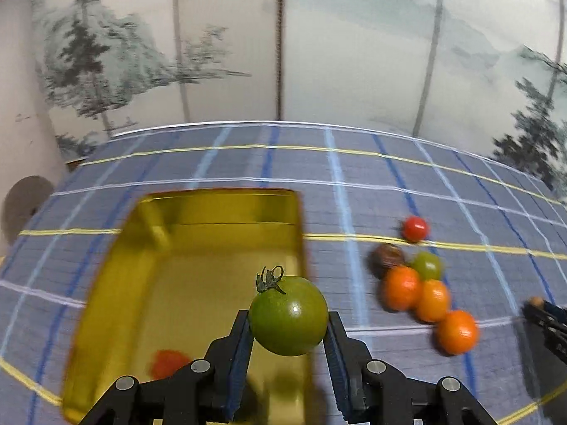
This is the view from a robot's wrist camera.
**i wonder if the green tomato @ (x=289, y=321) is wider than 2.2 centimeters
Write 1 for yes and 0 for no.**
1

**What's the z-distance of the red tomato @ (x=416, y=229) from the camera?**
25.7 centimeters.

